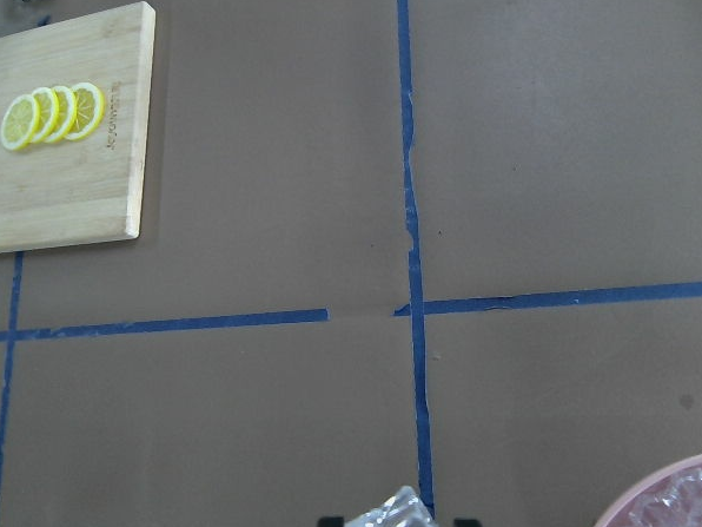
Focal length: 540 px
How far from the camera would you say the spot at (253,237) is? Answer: 47.1 cm.
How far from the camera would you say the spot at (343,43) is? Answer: 48.3 cm.
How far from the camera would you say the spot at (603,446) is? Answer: 36.2 cm.
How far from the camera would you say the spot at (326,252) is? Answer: 44.8 cm.
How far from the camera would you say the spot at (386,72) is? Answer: 46.5 cm.
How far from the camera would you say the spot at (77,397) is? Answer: 49.2 cm.
